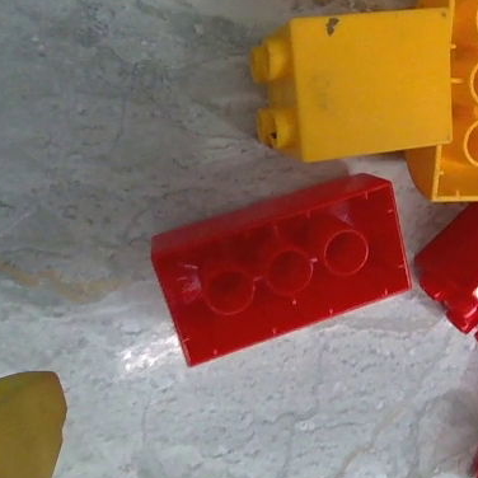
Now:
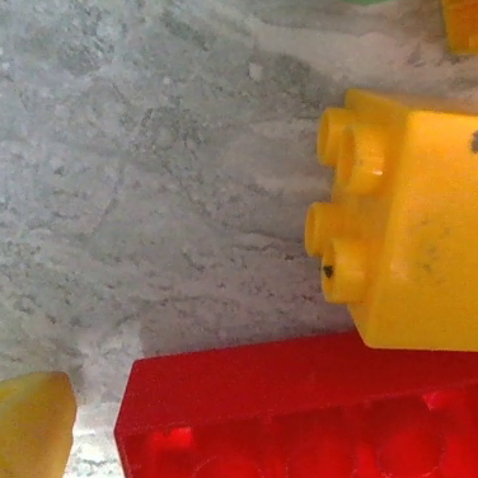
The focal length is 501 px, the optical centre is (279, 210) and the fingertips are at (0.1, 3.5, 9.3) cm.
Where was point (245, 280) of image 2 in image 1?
[217, 171]
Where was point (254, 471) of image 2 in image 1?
[246, 279]
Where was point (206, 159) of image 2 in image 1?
[177, 90]
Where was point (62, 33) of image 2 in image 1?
[74, 21]
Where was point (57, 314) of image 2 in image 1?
[93, 217]
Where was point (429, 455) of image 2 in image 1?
[358, 252]
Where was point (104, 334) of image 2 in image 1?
[128, 227]
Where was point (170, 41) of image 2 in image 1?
[143, 17]
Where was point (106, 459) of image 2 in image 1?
[141, 329]
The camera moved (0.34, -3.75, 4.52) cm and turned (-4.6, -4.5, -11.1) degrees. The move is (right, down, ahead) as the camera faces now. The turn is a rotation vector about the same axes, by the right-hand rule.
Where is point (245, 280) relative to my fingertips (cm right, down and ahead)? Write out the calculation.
Match in image 1: (217, 171)
Lens distortion: small
With the camera's turn undone = (217, 171) rotated by (4.6, 4.5, 11.1) degrees = (269, 123)
Parallax in y = 123 - 280 = -157 px
Pixels from centre = 123 - 210 = -87 px
Depth = (focal length * move down - pixels from centre * move ahead) / parallax = (501 * (-3.75) - (-87) * 4.52) / (-157) = (-1878.75 - (-393.24)) / (-157) = -1485.51 / (-157) = 9.5 cm
Right of the camera = (x - centre x) * depth / focal length = (245 - 279) * 9.5 / 501 = -0.6 cm
Down from the camera = (y - centre y) * depth / focal length = (280 - 210) * 9.5 / 501 = 1.3 cm
From the fingertips = (right, down, depth) - fingertips = (-0.6, 1.3, 9.5) - (0.1, 3.5, 9.3) = (-0.7, -2.2, 0.2) cm
Between the fingers? no
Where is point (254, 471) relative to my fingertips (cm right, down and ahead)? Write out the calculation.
Match in image 1: (246, 279)
Lens distortion: small
With the camera's turn undone = (246, 279) rotated by (4.6, 4.5, 11.1) degrees = (277, 235)
Parallax in y = 235 - 471 = -236 px
Pixels from centre = 235 - 210 = 25 px
Depth = (focal length * move down - pixels from centre * move ahead) / parallax = (501 * (-3.75) - 25 * 4.52) / (-236) = (-1878.75 - 113) / (-236) = -1991.75 / (-236) = 8.4 cm
Right of the camera = (x - centre x) * depth / focal length = (254 - 279) * 8.4 / 501 = -0.4 cm
Down from the camera = (y - centre y) * depth / focal length = (471 - 210) * 8.4 / 501 = 4.4 cm
From the fingertips = (right, down, depth) - fingertips = (-0.4, 4.4, 8.4) - (0.1, 3.5, 9.3) = (-0.5, 0.9, -0.9) cm
Between the fingers? yes
